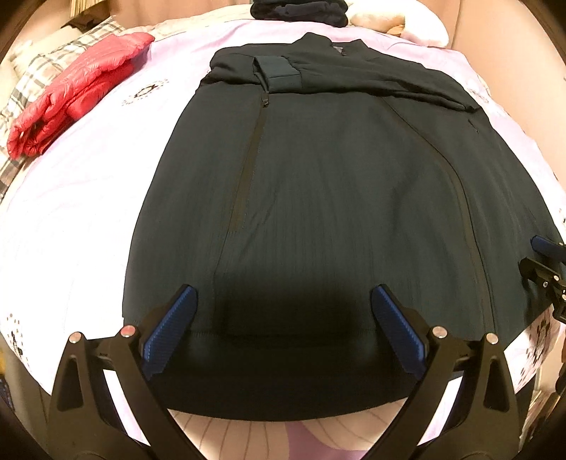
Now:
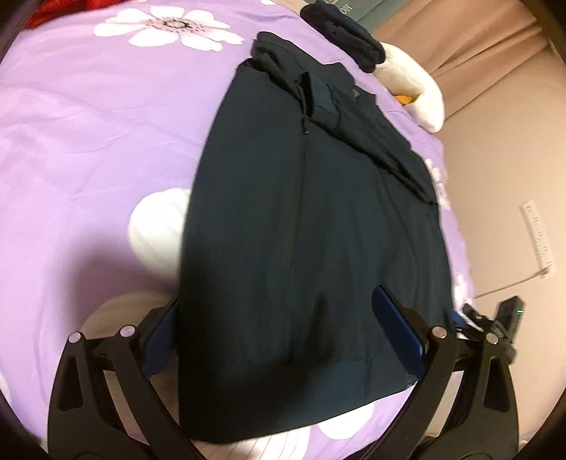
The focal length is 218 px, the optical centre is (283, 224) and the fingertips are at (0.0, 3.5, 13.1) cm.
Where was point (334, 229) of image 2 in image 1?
[299, 177]
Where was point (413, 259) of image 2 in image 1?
[447, 172]
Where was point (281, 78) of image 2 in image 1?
[234, 77]
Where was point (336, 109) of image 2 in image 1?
[296, 70]
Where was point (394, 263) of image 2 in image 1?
[414, 186]
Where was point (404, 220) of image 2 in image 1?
[427, 136]
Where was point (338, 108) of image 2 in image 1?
[298, 68]
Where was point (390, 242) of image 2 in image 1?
[403, 163]
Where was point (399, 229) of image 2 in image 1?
[416, 145]
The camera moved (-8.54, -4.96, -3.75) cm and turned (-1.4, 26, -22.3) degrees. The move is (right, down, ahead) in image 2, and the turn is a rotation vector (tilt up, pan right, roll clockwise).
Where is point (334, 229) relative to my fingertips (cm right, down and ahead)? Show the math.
Same point in image 1: (299, 177)
Lens distortion: small
Without the rotation = (299, 177) rotated by (1.4, -26, 22.3) degrees = (218, 159)
Disparity in x = 218 - 334 = -116 px
Pixels from centre = 218 - 283 = -65 px
Depth = (focal length · move right - pixels from centre · move ahead) / disparity = (218 · (-8.54) - (-65) · (-3.75)) / (-116) = (-1861.72 - 243.75) / (-116) = -2105.47 / (-116) = 18.2 cm
Right of the camera = (x - centre x) · depth / focal length = (334 - 283) · 18.2 / 218 = 4.3 cm
Down from the camera = (y - centre y) · depth / focal length = (229 - 224) · 18.2 / 218 = 0.4 cm
From the fingertips = (right, down, depth) - fingertips = (4.3, 0.4, 18.2) - (0.0, 3.5, 13.1) = (4.3, -3.1, 5.1) cm
Would the fingertips close on that exact spot? no
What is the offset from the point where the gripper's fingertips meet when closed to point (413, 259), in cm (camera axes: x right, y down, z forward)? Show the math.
Same point in image 1: (447, 172)
Lens distortion: too large to triangulate
Depth by eye ≈ 23.4 cm
Right of the camera ≈ 16.2 cm
Down from the camera ≈ 4.5 cm
From the fingertips = (right, down, depth) - fingertips = (16.2, 4.5, 23.4) - (0.0, 3.5, 13.1) = (16.2, 1.0, 10.3) cm
Would the fingertips close on that exact spot? no
